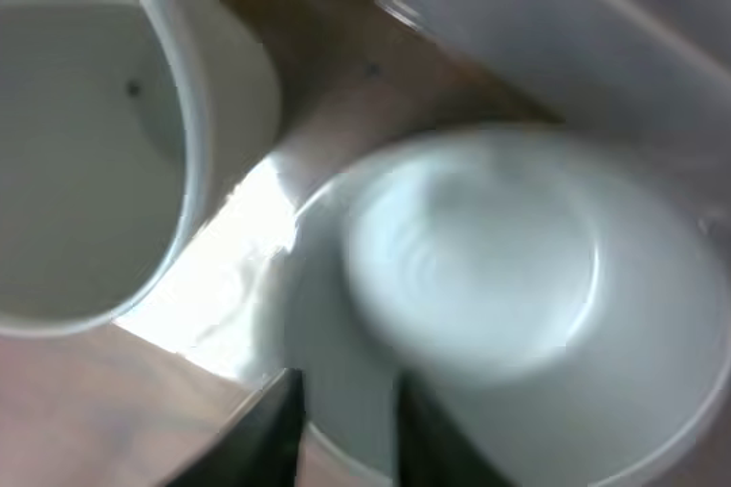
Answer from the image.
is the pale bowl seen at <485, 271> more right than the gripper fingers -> Yes.
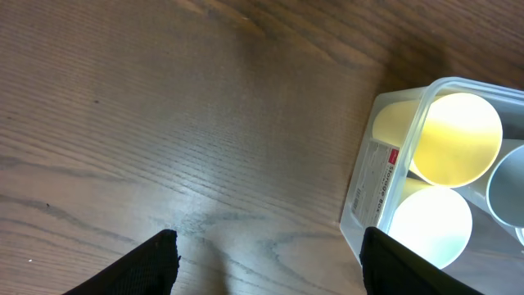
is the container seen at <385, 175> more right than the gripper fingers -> Yes.
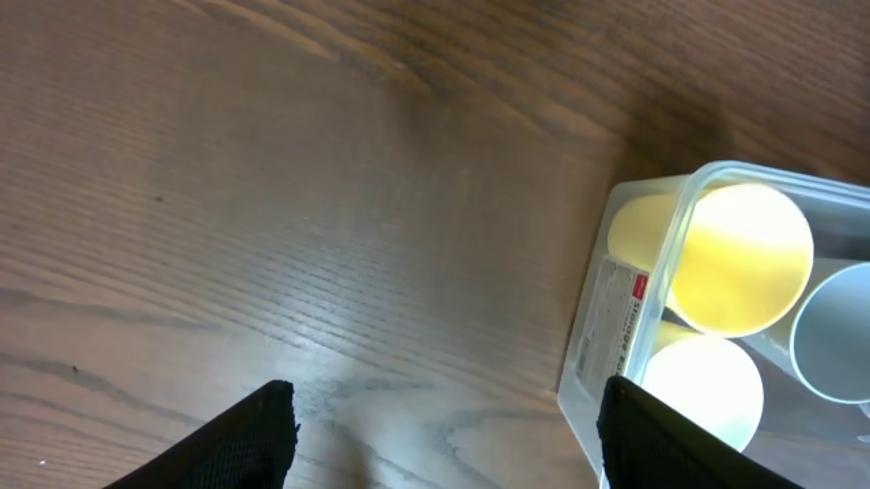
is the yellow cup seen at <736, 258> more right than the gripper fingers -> Yes.
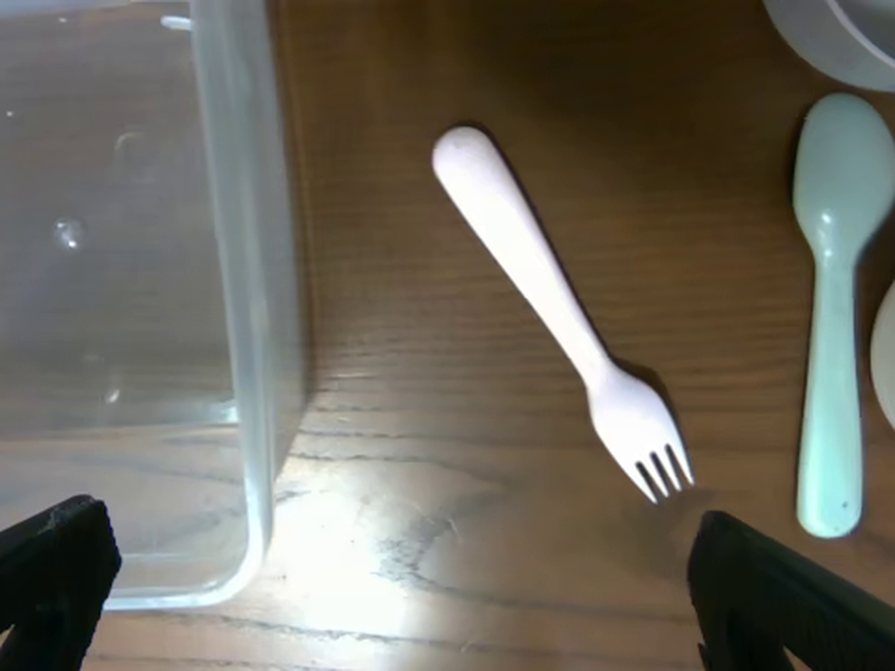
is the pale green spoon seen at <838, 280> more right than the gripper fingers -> Yes.
